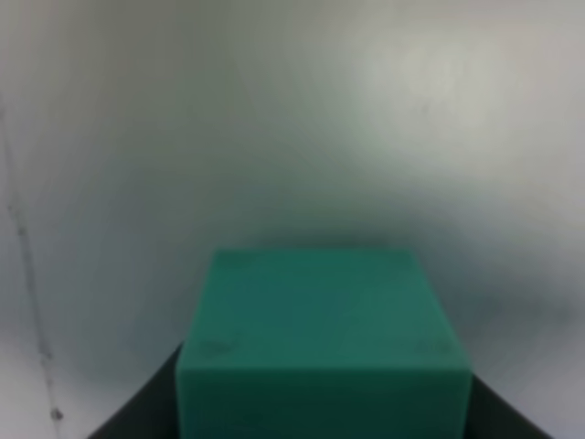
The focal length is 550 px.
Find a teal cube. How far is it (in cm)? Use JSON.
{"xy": [312, 343], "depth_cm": 8.5}
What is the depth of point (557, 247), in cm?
11.4
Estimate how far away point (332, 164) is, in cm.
11.1
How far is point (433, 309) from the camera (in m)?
0.09
